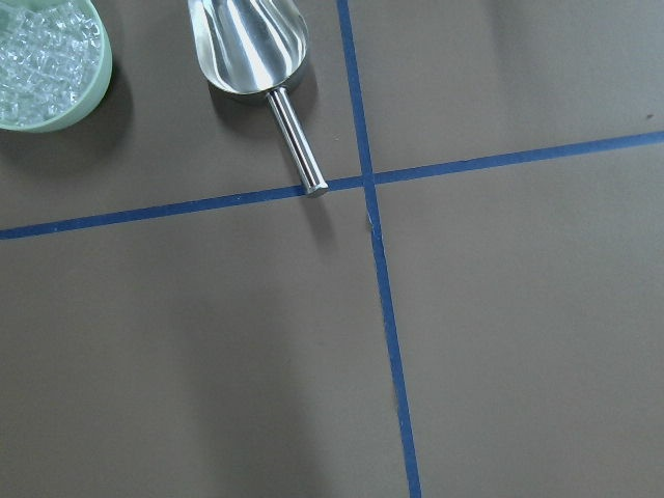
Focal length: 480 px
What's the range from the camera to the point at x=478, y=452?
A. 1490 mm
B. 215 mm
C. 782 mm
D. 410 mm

D

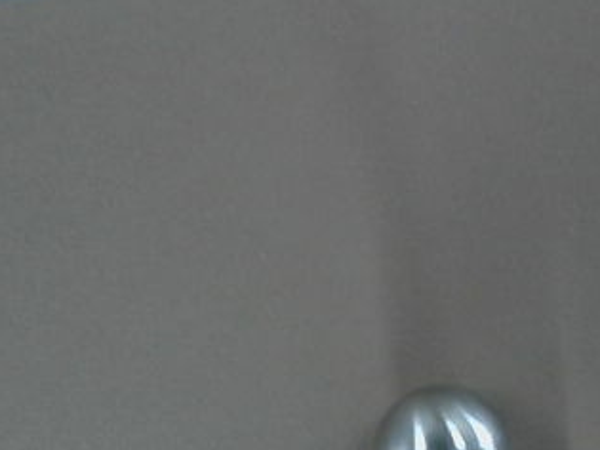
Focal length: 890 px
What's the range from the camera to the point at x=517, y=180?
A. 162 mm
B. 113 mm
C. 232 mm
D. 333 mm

A

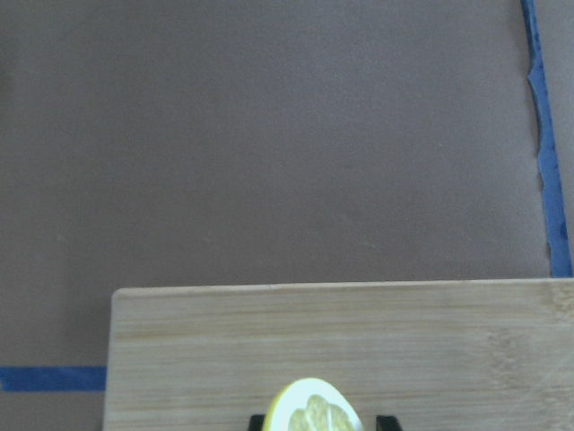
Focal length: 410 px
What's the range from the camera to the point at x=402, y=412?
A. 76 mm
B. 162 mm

B

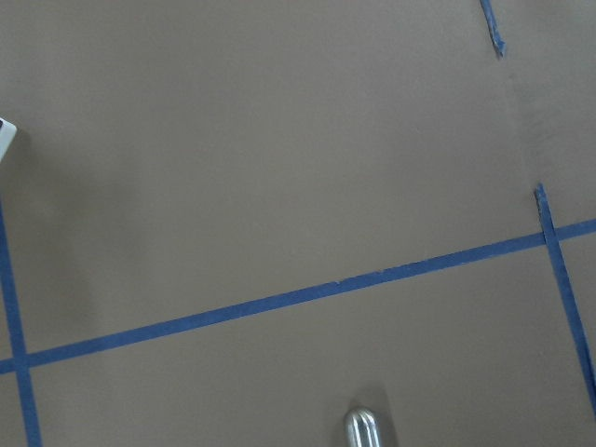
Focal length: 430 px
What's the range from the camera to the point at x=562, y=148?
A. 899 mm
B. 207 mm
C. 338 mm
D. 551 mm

C

